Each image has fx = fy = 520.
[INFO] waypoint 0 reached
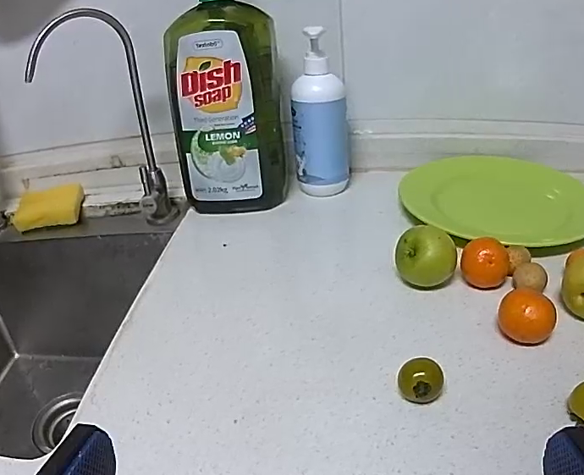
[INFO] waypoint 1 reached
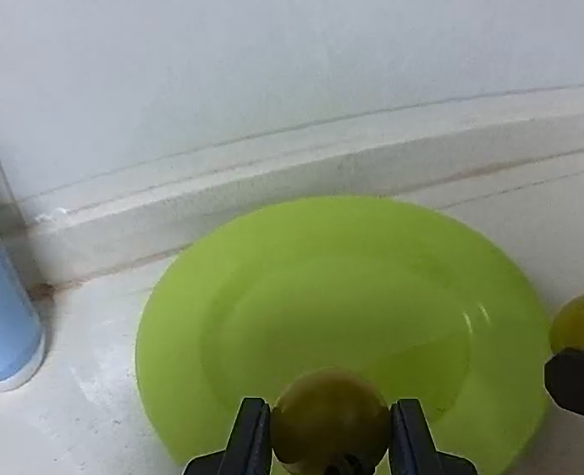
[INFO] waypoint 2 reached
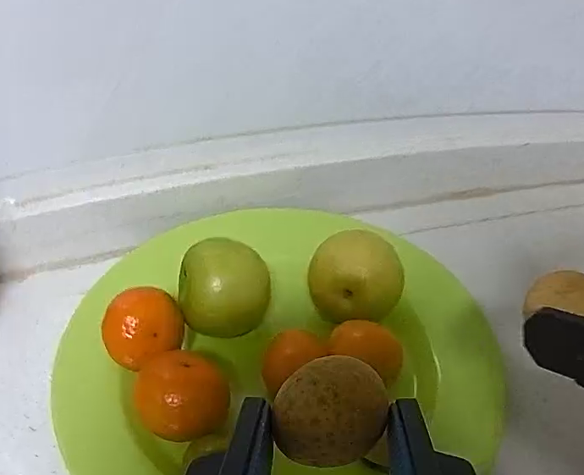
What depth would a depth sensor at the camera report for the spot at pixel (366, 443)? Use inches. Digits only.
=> 4.4
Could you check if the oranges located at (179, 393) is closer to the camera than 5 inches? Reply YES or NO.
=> NO
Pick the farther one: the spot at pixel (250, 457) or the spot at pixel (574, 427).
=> spot at pixel (574, 427)
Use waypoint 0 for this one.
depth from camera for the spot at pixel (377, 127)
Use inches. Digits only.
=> 25.0
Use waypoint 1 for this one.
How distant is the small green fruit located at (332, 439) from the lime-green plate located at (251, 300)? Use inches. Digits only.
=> 7.8
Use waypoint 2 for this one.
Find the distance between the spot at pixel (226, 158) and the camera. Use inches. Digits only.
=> 12.6
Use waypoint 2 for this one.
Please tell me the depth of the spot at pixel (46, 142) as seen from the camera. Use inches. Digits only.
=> 11.0
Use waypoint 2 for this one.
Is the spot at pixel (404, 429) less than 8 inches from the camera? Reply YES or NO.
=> YES
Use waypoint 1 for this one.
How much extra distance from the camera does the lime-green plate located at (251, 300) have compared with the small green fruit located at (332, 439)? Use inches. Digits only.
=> 7.7
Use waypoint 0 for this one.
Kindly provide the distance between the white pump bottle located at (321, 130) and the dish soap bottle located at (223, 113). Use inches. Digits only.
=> 4.2
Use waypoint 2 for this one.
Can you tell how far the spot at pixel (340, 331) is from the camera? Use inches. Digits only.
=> 9.4
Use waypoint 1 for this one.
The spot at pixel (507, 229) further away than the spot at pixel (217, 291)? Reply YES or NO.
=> YES
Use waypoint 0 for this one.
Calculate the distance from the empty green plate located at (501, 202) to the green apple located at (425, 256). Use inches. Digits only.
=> 7.6
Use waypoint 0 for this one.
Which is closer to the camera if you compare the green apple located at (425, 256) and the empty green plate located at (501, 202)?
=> green apple
